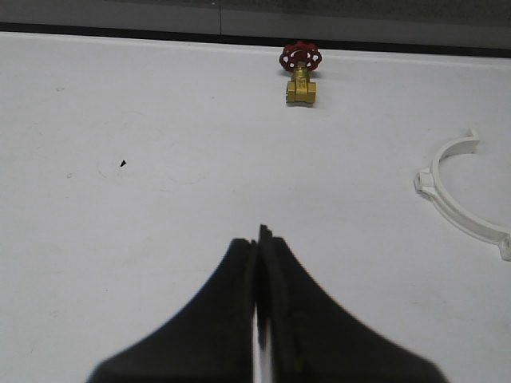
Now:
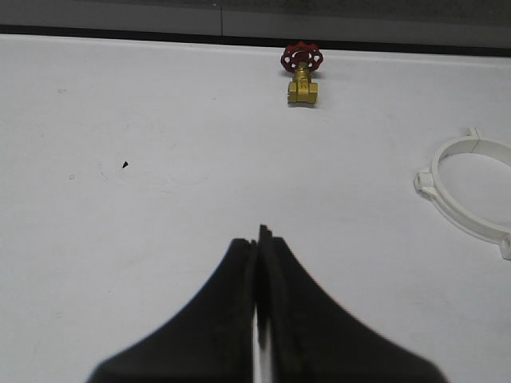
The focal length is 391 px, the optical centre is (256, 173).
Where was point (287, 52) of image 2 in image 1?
[286, 51]
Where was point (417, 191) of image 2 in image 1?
[418, 191]
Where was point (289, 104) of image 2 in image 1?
[287, 104]
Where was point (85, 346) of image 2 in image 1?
[81, 346]
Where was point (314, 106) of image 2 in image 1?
[312, 106]
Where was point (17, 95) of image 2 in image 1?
[15, 93]
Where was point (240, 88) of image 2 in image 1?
[239, 88]
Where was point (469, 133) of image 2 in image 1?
[470, 134]
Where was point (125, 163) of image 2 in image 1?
[123, 162]
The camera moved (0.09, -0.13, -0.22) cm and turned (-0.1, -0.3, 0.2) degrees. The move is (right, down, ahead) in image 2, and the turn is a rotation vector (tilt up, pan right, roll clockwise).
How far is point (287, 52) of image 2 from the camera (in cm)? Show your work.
Match in image 1: (286, 51)
Lens distortion: small
Without the rotation = (286, 51) rotated by (0.1, 0.3, -0.2) degrees = (288, 50)
Parallax in y = 50 - 52 = -2 px, too small to triangulate
Depth: about 49.0 cm
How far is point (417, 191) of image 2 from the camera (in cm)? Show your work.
Match in image 1: (418, 191)
Lens distortion: small
Without the rotation = (418, 191) rotated by (0.1, 0.3, -0.2) degrees = (420, 190)
Parallax in x = 420 - 417 = 3 px, too small to triangulate
Depth: about 40.0 cm
